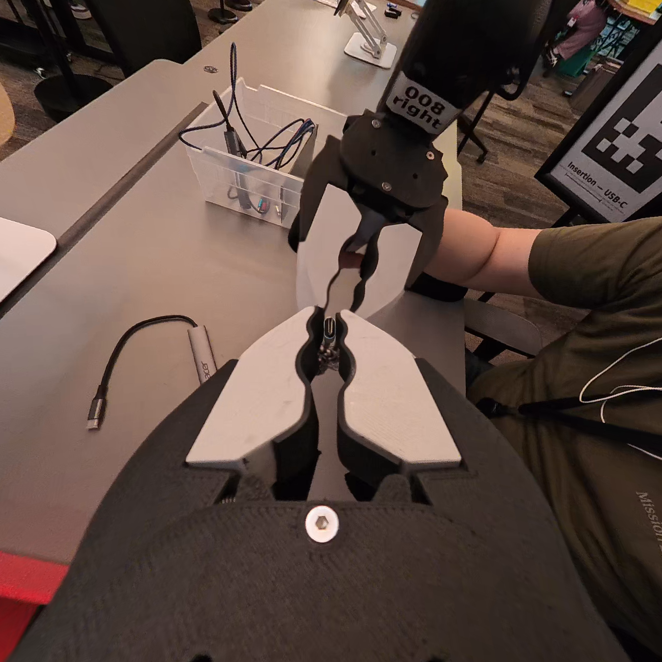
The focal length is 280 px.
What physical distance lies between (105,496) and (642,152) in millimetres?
897

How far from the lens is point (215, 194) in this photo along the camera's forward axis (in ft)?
1.461

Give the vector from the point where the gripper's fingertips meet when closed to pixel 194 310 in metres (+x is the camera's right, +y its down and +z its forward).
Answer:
(-0.181, -0.018, 0.226)

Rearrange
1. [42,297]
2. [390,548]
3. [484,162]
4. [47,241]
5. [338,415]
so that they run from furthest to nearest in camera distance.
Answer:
[484,162] > [47,241] > [42,297] > [338,415] > [390,548]

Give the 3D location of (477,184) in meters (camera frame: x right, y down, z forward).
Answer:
(1.037, -1.037, 1.973)

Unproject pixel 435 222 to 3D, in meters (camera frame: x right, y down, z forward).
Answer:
(0.068, -0.070, 0.181)

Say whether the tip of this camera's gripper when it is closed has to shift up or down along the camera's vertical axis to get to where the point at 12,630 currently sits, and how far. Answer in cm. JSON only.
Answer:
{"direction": "down", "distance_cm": 23.9}

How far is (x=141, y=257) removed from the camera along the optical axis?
391 millimetres

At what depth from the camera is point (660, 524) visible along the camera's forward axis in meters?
0.242

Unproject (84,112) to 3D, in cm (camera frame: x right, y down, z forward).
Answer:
(-45.1, -40.0, 50.8)

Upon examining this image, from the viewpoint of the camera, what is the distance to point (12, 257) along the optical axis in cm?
35.0

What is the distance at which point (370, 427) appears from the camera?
0.072m

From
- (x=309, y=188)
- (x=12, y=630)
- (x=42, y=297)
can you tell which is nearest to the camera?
(x=309, y=188)

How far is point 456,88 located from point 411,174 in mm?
45

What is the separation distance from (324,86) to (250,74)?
0.665ft

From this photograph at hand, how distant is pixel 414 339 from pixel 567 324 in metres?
1.602

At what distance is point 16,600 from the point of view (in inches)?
8.72

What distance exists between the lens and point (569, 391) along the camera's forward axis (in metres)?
0.347

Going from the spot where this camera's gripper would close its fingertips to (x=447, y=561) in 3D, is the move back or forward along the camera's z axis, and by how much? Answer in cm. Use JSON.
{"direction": "back", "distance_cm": 9.9}

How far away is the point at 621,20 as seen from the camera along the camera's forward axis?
321.0cm

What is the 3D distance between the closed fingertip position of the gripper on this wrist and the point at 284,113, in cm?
52.6

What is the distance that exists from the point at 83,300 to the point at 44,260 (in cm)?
8.7

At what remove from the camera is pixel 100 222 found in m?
0.405

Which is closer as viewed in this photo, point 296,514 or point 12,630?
point 296,514

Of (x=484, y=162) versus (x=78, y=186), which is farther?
(x=484, y=162)

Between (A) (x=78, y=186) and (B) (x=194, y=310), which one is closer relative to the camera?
(B) (x=194, y=310)

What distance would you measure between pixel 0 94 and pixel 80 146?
0.710 ft
